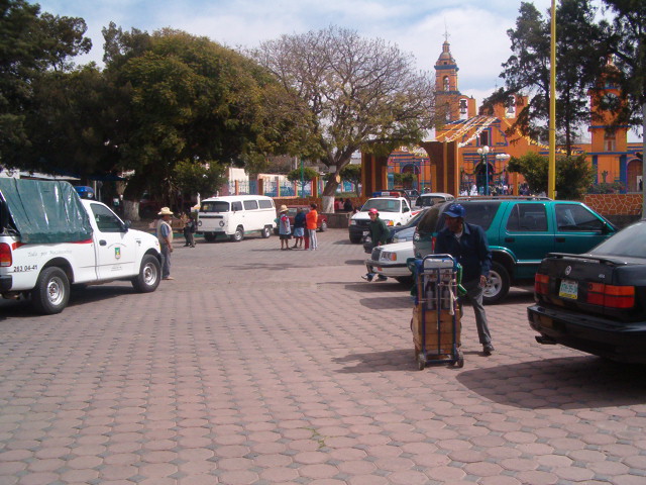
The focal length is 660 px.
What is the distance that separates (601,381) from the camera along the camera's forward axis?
647cm

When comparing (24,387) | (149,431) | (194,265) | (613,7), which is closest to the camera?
(149,431)

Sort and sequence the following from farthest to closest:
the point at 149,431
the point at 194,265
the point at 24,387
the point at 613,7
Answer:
the point at 613,7 → the point at 194,265 → the point at 24,387 → the point at 149,431

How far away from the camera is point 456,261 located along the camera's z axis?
7223 mm

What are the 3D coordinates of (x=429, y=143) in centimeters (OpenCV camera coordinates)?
(715, -661, 4431)

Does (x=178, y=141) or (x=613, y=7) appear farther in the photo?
(x=178, y=141)

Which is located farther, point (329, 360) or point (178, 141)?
point (178, 141)

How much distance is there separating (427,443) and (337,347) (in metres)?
3.45

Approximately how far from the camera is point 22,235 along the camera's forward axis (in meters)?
10.4

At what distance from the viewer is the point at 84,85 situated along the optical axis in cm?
3628

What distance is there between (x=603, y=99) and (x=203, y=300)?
23.7 m

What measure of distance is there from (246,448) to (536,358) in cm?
394

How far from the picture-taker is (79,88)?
36.5 m

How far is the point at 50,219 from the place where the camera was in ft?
36.9

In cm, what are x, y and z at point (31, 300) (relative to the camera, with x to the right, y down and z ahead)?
(-480, 96, 1088)

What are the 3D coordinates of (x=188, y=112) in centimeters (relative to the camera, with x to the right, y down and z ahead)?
(-683, -658, 3347)

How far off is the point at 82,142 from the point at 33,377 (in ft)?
104

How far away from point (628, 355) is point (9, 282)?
28.6 ft

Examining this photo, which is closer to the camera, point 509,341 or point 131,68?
point 509,341

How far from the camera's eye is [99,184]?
4675 cm

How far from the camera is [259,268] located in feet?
63.0

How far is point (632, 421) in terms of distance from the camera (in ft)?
17.3

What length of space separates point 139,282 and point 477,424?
9.93 m
